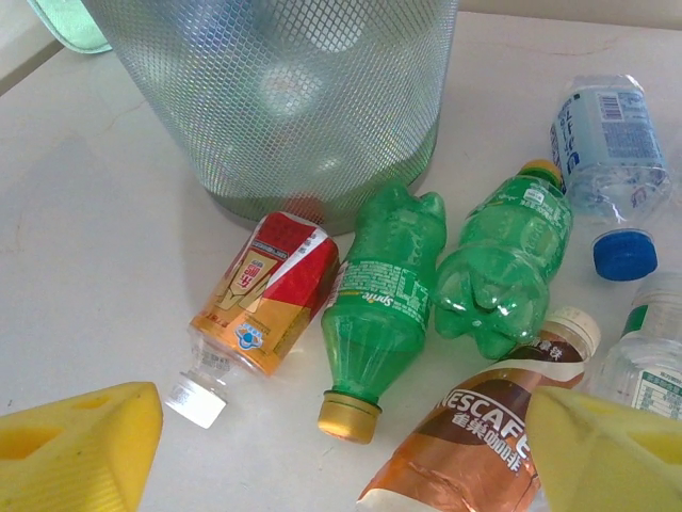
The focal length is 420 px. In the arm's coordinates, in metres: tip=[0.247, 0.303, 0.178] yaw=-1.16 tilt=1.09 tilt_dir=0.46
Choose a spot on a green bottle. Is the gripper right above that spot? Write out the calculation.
Green bottle: at (384, 310)
Going straight down, the gripper lands at: (369, 478)
Error right in the picture ≈ 0.011 m
Error up in the picture ≈ 0.079 m
Picture right, in the arm's axes = (cos(yaw), sin(yaw)) = (cos(-1.16), sin(-1.16)) = (0.399, -0.917)
Picture up, in the arm's axes = (-sin(yaw), cos(yaw)) = (0.917, 0.399)
Move = error right × picture right + error up × picture up = 0.011 × (0.399, -0.917) + 0.079 × (0.917, 0.399) = (0.077, 0.021) m
Target = tip + move = (0.247, 0.303) + (0.077, 0.021) = (0.324, 0.324) m
Length of the move = √(0.077² + 0.021²) = 0.080 m
Lined up (within 0.02 m)? 0.080 ≥ 0.02, so no
